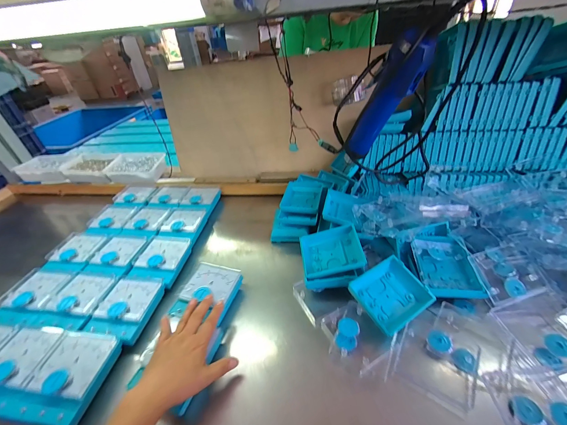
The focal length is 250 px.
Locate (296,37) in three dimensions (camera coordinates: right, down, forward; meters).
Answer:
(0.052, -0.721, 1.028)

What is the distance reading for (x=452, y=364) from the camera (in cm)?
37.5

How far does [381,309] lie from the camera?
417mm

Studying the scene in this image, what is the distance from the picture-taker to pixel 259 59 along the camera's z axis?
640 mm

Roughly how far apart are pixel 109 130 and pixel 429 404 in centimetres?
157.0

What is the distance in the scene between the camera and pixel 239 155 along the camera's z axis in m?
0.780

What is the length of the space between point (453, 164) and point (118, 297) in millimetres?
773

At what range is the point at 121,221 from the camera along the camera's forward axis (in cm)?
66.1

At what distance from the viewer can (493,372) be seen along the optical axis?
1.175 ft

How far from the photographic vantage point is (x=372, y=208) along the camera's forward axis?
56.0 centimetres

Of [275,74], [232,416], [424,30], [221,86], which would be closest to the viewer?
[424,30]

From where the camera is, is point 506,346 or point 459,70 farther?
point 459,70

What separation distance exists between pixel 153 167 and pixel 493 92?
2.942 ft

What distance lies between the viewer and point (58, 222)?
1.053 m

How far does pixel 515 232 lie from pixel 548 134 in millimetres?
231

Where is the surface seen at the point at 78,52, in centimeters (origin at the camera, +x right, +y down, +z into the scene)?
(-38.5, -30.0, 46.8)

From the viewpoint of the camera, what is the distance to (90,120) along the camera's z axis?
1751 millimetres

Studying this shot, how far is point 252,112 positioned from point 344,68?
0.271 meters

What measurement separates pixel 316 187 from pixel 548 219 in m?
0.459

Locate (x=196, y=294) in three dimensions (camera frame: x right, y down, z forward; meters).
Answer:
(-0.160, 0.151, 0.459)

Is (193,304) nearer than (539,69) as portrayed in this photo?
Yes

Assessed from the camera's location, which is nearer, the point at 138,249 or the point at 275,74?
the point at 138,249

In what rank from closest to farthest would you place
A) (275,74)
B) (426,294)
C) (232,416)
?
(232,416) < (426,294) < (275,74)
